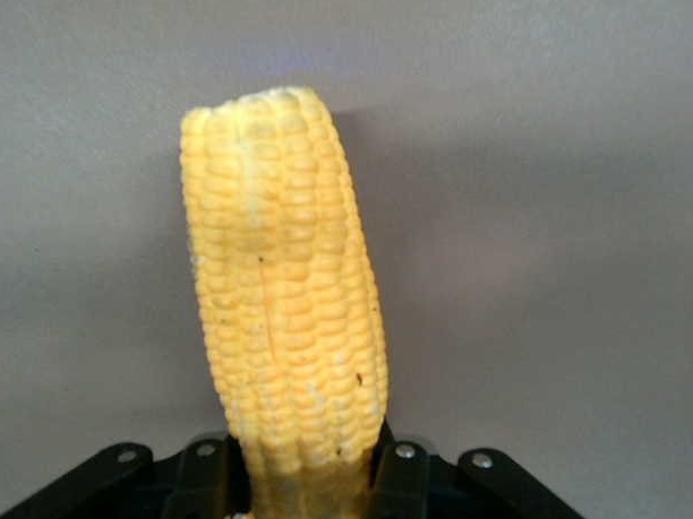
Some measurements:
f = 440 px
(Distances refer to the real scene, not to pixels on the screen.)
Prompt: how far between point column 374, row 16 and point column 51, row 437
A rough figure will do.
Response: Point column 51, row 437 lies at a distance from point column 374, row 16 of about 19 centimeters.

Prompt: does the camera sit more than 20 centimeters from the corn
Response: no

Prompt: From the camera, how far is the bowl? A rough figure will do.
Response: There isn't a bowl in this view.

Prompt: Compute the norm of the vector from point column 18, row 422 to point column 374, row 503. A rough figure will do.
Response: A string stretched from point column 18, row 422 to point column 374, row 503 would measure 14 centimeters.

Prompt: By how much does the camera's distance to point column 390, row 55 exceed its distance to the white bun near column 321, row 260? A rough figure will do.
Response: I can't see the white bun here.

